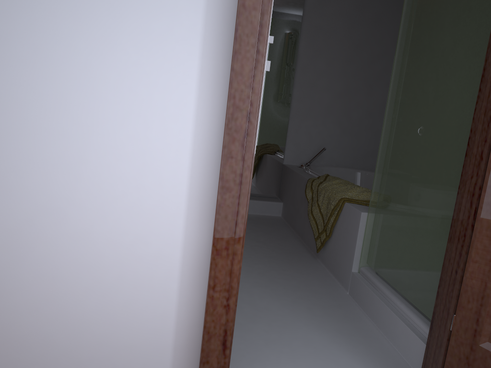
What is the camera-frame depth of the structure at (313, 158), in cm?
378.0
